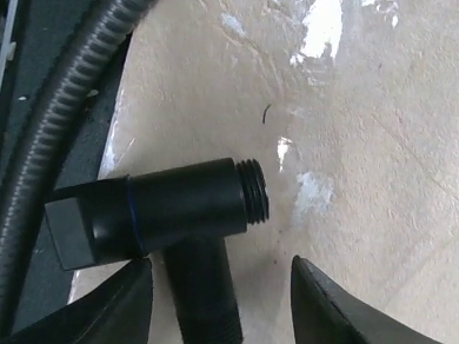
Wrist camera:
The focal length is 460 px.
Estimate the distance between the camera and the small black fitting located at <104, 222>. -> 13.5cm
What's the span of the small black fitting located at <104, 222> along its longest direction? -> 6.5cm
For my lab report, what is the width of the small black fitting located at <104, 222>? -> 2.3cm
